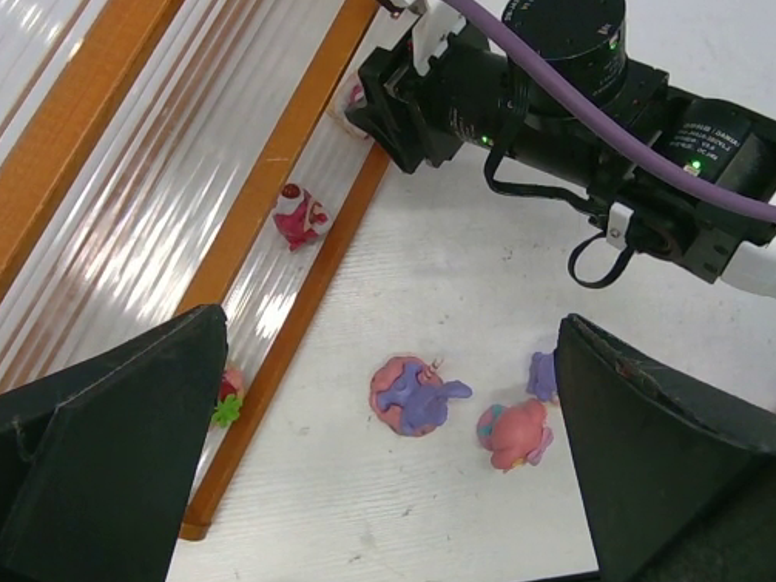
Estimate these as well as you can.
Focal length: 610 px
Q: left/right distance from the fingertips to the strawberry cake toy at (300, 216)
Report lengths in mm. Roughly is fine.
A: 80 to the left
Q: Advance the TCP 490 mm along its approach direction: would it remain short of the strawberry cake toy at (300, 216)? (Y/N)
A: N.
